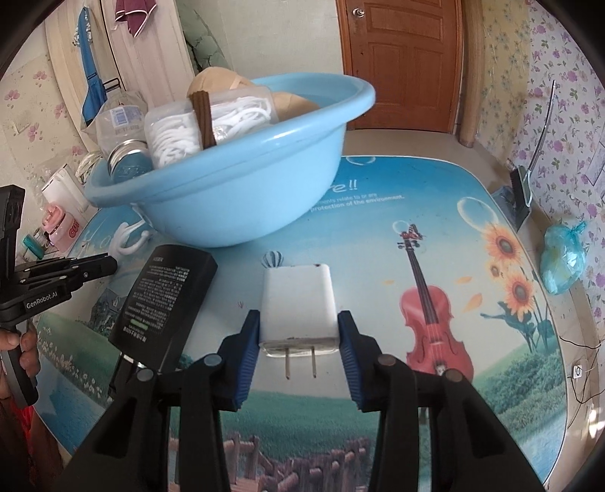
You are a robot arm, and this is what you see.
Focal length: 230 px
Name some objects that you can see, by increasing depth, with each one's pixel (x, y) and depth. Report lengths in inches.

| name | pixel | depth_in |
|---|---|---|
| brown wooden stick | [200, 100] | 3.7 |
| clear plastic container | [172, 133] | 3.9 |
| black power adapter | [151, 329] | 4.5 |
| light blue plastic basin | [250, 187] | 4.6 |
| white plastic hook | [117, 249] | 7.8 |

